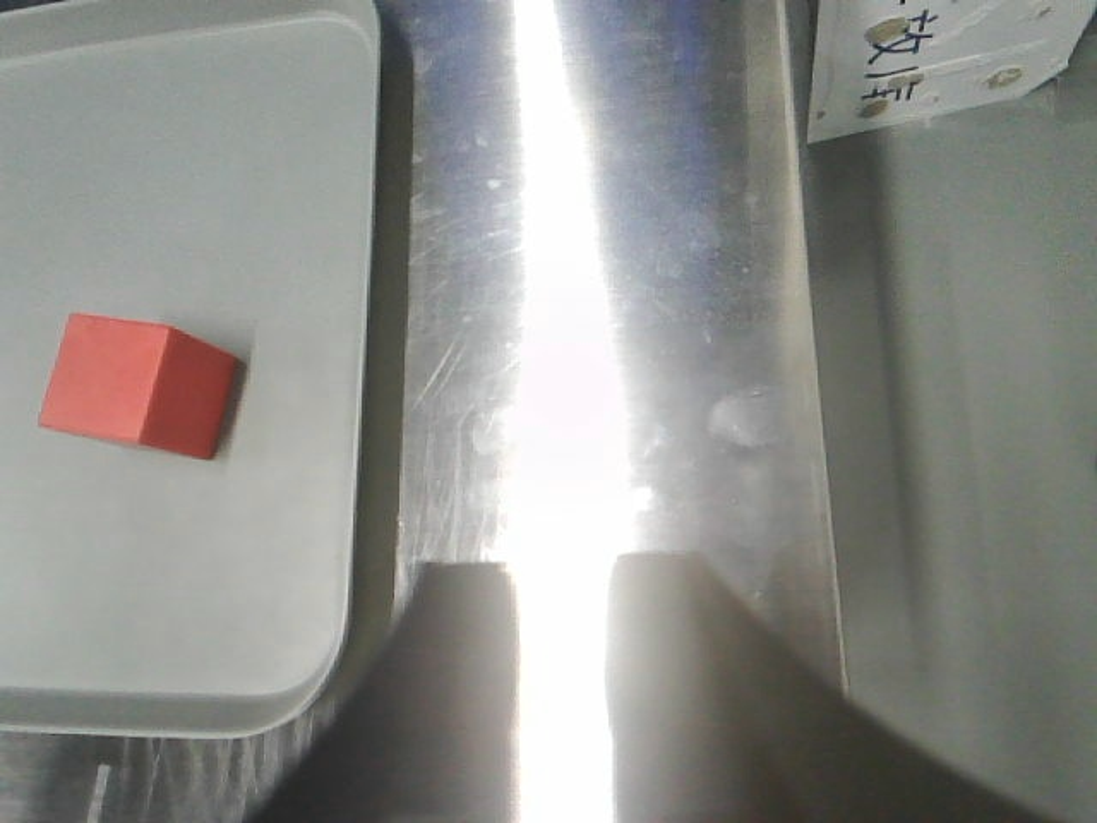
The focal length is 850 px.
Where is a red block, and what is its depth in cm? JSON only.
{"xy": [131, 381], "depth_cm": 24.5}
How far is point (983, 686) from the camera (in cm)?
91.2
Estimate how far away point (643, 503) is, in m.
0.255
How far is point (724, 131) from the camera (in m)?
0.280
